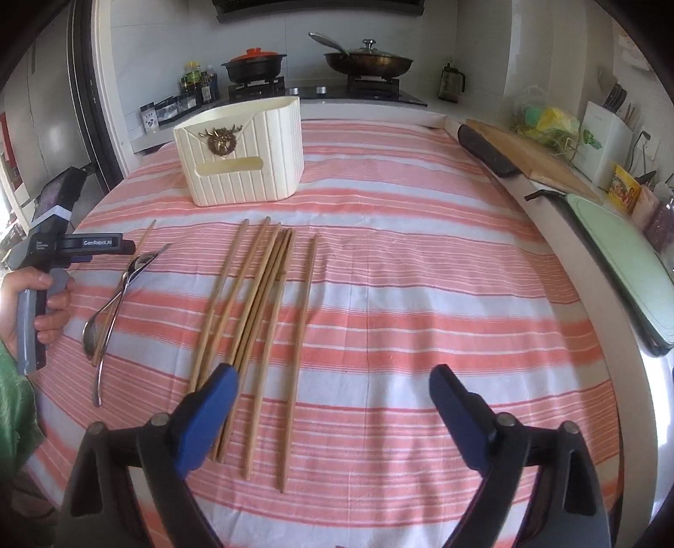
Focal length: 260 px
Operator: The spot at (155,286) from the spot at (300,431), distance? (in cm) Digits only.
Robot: 21.5
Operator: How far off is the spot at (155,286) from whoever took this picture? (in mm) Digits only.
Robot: 235
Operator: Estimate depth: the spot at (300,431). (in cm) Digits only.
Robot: 15.3
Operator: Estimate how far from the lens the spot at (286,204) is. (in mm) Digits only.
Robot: 320
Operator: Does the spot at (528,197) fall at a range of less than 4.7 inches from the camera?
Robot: No.
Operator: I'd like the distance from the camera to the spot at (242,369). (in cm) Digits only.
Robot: 17.9
